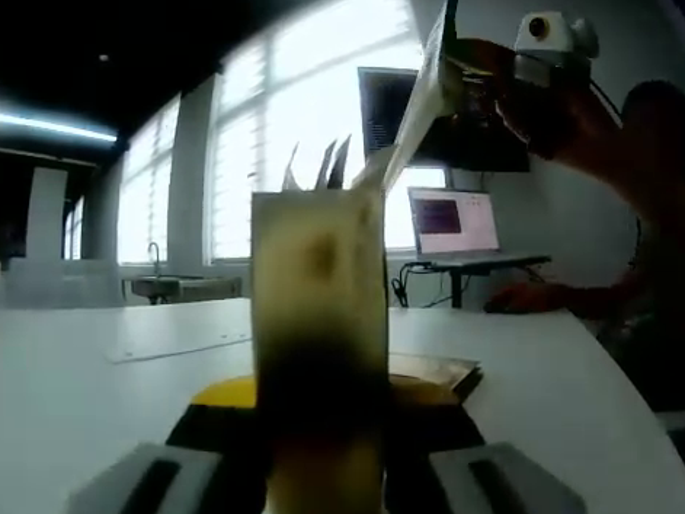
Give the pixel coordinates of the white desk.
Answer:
(38, 420)

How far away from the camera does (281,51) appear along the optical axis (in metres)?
2.050

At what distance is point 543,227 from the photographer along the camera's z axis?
1.176 meters

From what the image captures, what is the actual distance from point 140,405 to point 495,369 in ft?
1.291

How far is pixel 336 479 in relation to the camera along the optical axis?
0.080 meters

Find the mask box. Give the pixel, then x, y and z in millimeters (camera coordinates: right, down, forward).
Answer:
[319, 302], at (-6, 12, 84)

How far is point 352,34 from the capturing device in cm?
168.7

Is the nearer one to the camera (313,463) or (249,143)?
(313,463)

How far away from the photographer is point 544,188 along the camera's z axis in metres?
1.165

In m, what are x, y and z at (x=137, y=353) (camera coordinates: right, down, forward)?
(-0.316, 0.155, 0.386)

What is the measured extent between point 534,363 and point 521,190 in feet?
3.887

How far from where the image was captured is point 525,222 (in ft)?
4.030

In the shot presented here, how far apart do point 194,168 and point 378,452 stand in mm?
3023

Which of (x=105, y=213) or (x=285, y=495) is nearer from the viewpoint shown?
(x=285, y=495)

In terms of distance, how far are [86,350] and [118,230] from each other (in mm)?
4580

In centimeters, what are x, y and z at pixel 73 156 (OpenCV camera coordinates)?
(-481.0, -171.3, 370.5)

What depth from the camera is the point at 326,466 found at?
81mm

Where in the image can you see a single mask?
[423, 101]

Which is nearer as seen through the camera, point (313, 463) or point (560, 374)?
point (313, 463)

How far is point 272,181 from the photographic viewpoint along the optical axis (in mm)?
2093
